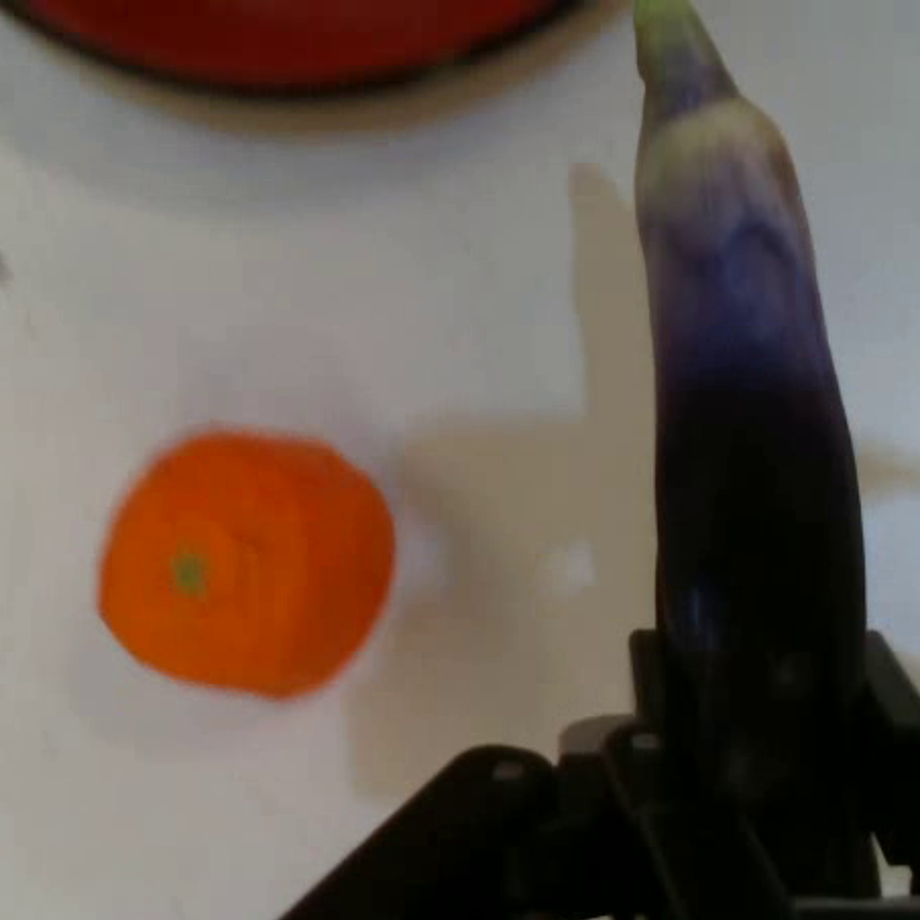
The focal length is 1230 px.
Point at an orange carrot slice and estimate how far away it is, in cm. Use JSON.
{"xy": [251, 560], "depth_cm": 26.3}
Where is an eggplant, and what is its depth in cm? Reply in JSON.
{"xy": [748, 509], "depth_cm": 15.1}
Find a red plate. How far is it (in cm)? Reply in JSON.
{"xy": [292, 39], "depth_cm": 29.4}
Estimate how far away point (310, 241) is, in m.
0.312
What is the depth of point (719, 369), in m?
0.153
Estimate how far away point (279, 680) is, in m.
0.275
